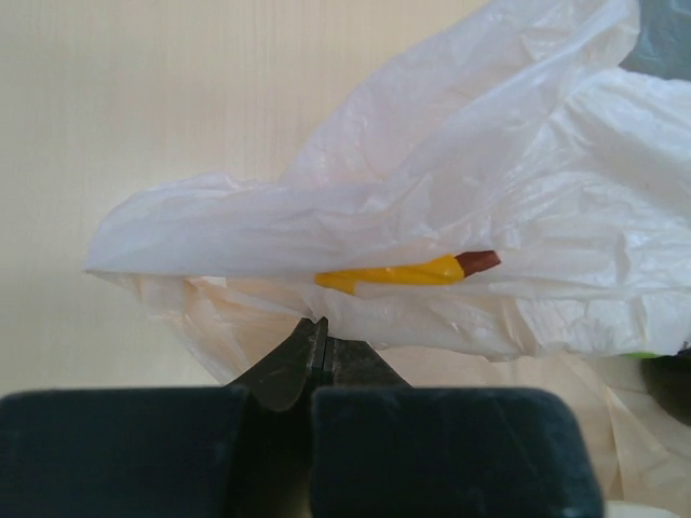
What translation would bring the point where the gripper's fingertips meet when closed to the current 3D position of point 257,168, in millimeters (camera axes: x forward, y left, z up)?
(114, 51, 76)

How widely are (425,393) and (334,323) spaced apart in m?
0.088

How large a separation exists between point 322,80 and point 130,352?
0.206 meters

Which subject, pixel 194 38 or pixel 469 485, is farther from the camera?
pixel 194 38

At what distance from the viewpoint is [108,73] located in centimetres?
25.2

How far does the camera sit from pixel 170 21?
0.258 m

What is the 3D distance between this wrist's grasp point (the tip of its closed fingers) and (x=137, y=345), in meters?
0.161

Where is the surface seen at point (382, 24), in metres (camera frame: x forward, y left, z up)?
(0.276, -0.023, 0.159)

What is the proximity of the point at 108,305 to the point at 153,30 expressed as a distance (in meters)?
0.170

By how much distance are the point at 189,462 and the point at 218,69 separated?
27.6 cm

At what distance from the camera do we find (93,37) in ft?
0.824

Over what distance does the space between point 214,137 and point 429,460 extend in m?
0.263

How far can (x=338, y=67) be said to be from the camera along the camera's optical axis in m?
0.272

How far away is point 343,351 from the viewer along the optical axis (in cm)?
9.8

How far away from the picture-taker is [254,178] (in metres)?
0.263

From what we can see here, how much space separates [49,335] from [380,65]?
262mm

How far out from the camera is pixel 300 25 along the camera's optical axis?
0.269 meters

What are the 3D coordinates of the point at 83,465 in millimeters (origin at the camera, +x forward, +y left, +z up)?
(31, 20, -15)

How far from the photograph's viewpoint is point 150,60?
0.839ft

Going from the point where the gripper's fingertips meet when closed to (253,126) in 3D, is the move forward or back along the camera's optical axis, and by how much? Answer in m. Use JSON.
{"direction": "forward", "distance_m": 0.114}

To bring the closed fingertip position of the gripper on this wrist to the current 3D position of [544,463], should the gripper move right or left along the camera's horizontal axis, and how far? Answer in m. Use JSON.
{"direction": "right", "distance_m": 0.020}

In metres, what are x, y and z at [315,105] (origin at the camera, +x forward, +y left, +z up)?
(0.269, 0.021, 0.102)

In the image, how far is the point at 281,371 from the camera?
8.7 centimetres

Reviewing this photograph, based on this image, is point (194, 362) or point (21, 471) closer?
point (21, 471)

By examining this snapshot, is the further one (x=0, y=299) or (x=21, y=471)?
(x=0, y=299)
